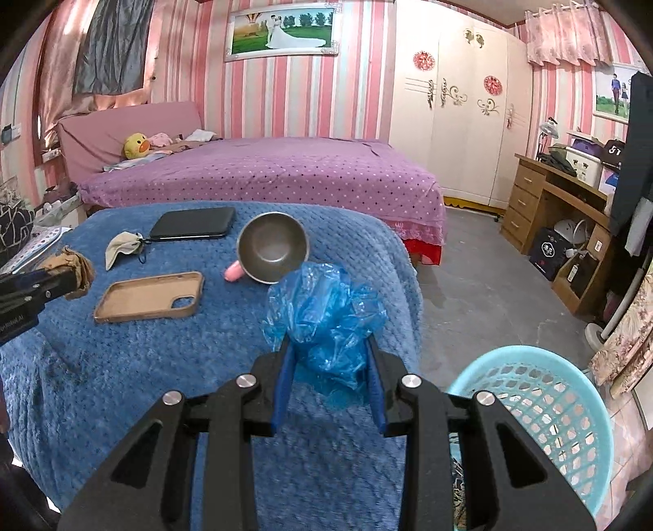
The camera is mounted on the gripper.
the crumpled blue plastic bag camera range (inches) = 4.1
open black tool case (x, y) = open black tool case not found
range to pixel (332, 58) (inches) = 81.2
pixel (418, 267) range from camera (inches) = 50.6
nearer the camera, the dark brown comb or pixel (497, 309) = no dark brown comb visible
